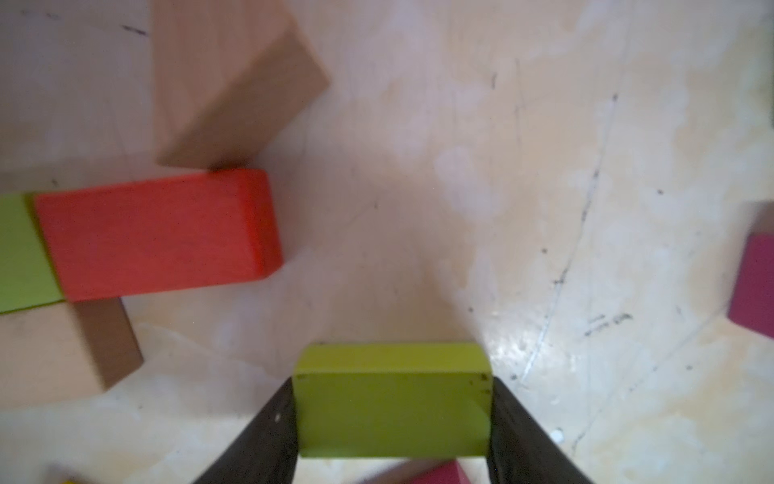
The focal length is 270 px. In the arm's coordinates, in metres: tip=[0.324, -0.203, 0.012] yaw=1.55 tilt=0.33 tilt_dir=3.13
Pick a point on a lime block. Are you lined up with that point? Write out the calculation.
Lime block: at (391, 415)
Spot straight below the gripper: (391, 393)
Gap right in the image ≈ 0.000 m
Gap up in the image ≈ 0.002 m
Image right, in the arm's axes = (cos(yaw), sin(yaw)) = (cos(1.55), sin(1.55)) = (0.021, 1.000)
Image up, in the arm's axes = (-sin(yaw), cos(yaw)) = (-1.000, 0.021)
Move = gap right × image right + gap up × image up = 0.000 × (0.021, 1.000) + 0.002 × (-1.000, 0.021) = (-0.002, 0.000) m
Goal = tip + move = (0.324, -0.203) + (-0.002, 0.000) = (0.322, -0.203) m
Distance to move = √((-0.002)² + 0.000²) = 0.002 m
Lined up (within 0.02 m)? 0.002 < 0.02, so yes
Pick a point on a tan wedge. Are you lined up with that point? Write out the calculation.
Tan wedge: at (225, 84)
Spot straight below the gripper: (391, 393)
Gap right in the image ≈ -0.032 m
Gap up in the image ≈ 0.084 m
Image right, in the arm's axes = (cos(yaw), sin(yaw)) = (cos(1.55), sin(1.55)) = (0.021, 1.000)
Image up, in the arm's axes = (-sin(yaw), cos(yaw)) = (-1.000, 0.021)
Move = gap right × image right + gap up × image up = -0.032 × (0.021, 1.000) + 0.084 × (-1.000, 0.021) = (-0.085, -0.030) m
Goal = tip + move = (0.324, -0.203) + (-0.085, -0.030) = (0.239, -0.233) m
Distance to move = √((-0.085)² + (-0.030)²) = 0.090 m
Lined up (within 0.02 m)? 0.090 ≥ 0.02, so no
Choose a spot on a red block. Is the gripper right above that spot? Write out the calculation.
Red block: at (159, 234)
Spot straight below the gripper: (391, 393)
Gap right in the image ≈ -0.063 m
Gap up in the image ≈ 0.055 m
Image right, in the arm's axes = (cos(yaw), sin(yaw)) = (cos(1.55), sin(1.55)) = (0.021, 1.000)
Image up, in the arm's axes = (-sin(yaw), cos(yaw)) = (-1.000, 0.021)
Move = gap right × image right + gap up × image up = -0.063 × (0.021, 1.000) + 0.055 × (-1.000, 0.021) = (-0.056, -0.062) m
Goal = tip + move = (0.324, -0.203) + (-0.056, -0.062) = (0.268, -0.265) m
Distance to move = √((-0.056)² + (-0.062)²) = 0.084 m
Lined up (within 0.02 m)? 0.084 ≥ 0.02, so no
